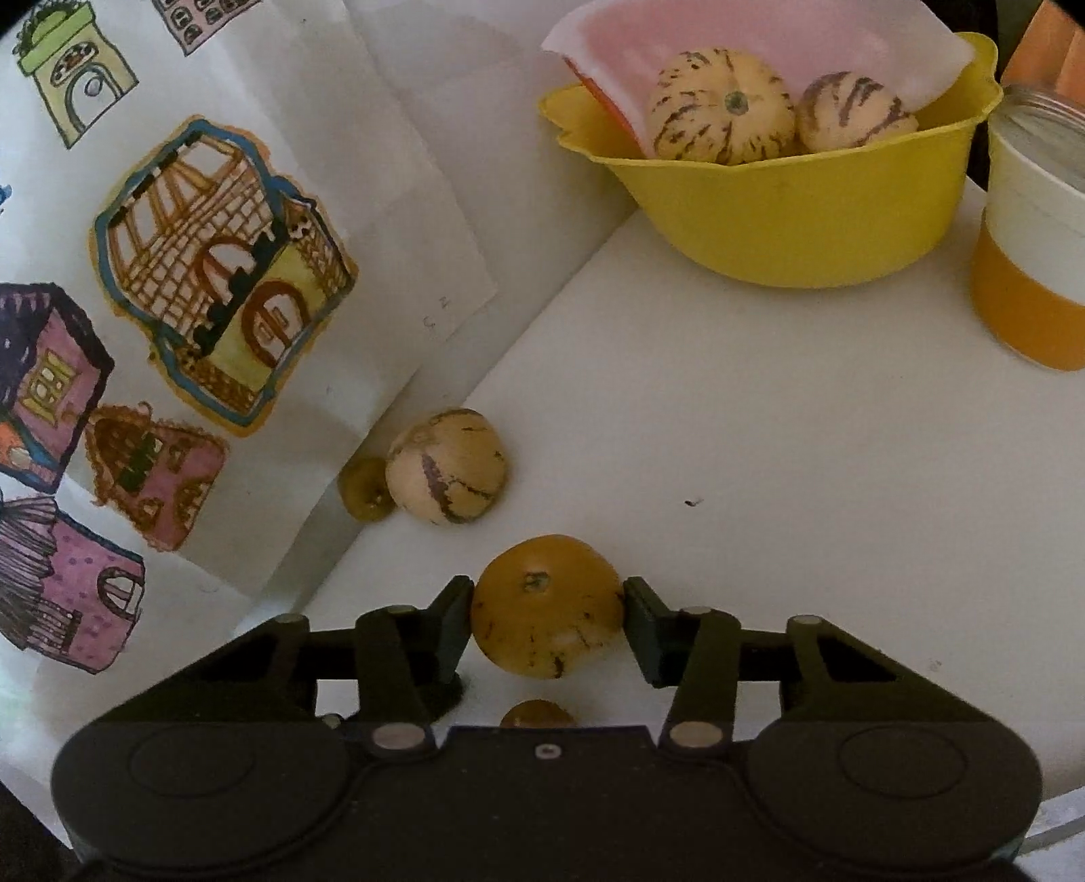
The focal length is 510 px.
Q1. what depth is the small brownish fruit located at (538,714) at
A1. 12.8 cm

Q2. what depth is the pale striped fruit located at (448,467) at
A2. 18.5 cm

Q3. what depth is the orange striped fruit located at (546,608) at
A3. 12.4 cm

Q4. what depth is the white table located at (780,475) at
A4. 17.0 cm

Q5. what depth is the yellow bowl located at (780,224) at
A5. 15.4 cm

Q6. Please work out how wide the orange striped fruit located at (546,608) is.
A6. 4.2 cm

